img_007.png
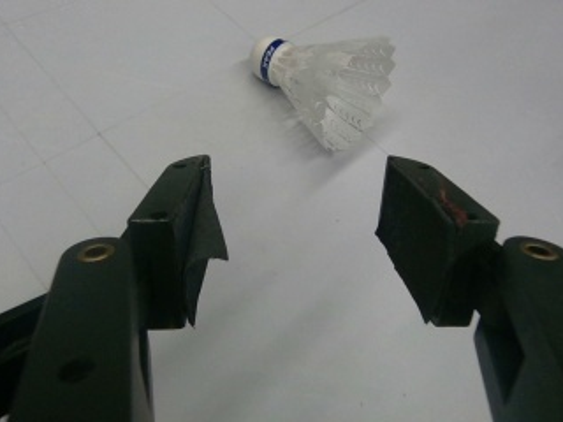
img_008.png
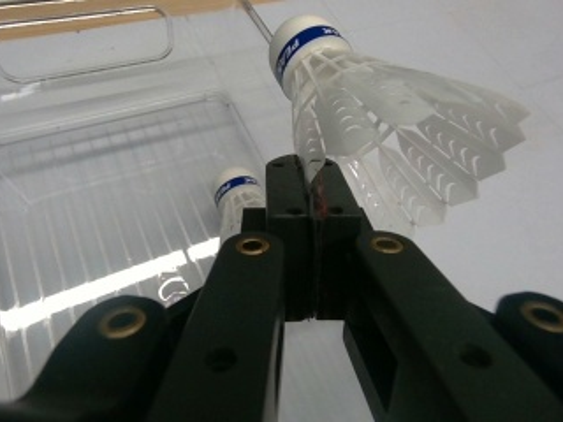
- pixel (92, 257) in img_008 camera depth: 19.3 cm.
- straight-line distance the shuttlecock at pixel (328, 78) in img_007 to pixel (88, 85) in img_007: 13.5 cm.
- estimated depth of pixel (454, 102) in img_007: 25.6 cm.
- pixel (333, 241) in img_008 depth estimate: 8.6 cm.
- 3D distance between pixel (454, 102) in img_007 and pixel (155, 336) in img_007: 23.2 cm.
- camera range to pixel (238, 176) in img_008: 19.5 cm.
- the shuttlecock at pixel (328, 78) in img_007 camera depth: 18.2 cm.
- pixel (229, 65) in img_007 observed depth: 23.9 cm.
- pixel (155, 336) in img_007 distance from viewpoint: 15.7 cm.
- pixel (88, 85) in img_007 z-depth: 21.4 cm.
